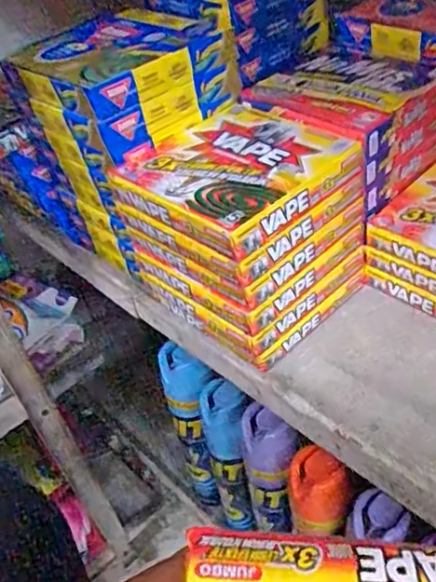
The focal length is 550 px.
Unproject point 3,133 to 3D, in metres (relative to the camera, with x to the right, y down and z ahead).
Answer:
(-0.188, -0.139, 0.506)

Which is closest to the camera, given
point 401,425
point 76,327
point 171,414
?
point 401,425

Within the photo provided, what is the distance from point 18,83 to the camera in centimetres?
44.5

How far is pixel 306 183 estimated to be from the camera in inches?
14.09

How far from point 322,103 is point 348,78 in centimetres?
5.0

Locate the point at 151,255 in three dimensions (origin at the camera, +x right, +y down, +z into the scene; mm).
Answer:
(-52, -28, 440)

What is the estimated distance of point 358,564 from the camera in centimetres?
20.1

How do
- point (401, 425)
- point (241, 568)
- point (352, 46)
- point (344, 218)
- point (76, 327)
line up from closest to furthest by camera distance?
point (241, 568)
point (401, 425)
point (344, 218)
point (352, 46)
point (76, 327)

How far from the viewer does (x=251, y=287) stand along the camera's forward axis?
1.195 feet

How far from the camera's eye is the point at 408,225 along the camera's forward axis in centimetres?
42.4

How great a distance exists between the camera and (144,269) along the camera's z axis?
45.8 cm

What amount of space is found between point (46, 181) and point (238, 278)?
0.278 meters

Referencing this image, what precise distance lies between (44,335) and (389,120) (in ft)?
1.327

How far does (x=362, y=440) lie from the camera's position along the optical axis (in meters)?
0.358

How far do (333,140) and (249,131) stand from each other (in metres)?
0.069

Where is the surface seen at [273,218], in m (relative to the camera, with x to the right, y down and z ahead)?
(0.036, -0.047, 0.349)

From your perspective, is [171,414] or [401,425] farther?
[171,414]

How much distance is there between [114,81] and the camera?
38.0 centimetres

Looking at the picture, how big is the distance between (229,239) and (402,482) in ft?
0.607

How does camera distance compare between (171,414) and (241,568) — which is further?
(171,414)

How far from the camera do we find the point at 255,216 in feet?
1.108

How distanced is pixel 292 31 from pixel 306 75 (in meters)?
0.056

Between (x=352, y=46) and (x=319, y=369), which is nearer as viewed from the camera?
(x=319, y=369)
